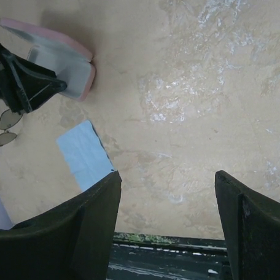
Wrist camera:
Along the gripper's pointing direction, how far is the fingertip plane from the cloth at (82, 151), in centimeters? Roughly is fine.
The remaining forward travel before the fingers are even with the cloth at (82, 151) is 23 cm.
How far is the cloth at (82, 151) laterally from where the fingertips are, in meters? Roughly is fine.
The left/right gap between the gripper fingers and the cloth at (82, 151) measures 0.18 m to the left.
